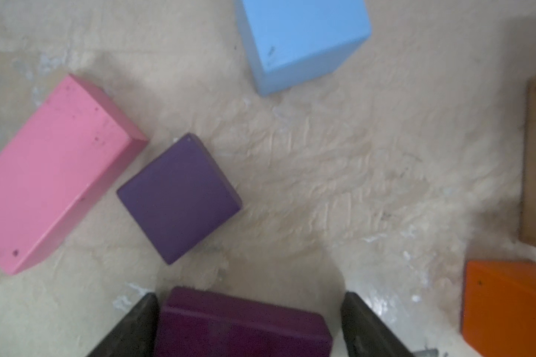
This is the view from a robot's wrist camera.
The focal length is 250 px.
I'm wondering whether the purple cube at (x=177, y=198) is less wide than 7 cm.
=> yes
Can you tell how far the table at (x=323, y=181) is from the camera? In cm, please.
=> 9.8
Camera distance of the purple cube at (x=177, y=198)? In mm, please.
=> 84
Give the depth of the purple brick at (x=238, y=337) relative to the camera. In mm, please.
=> 83
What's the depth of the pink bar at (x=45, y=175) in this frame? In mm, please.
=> 83
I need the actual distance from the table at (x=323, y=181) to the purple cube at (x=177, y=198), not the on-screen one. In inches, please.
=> 2.2
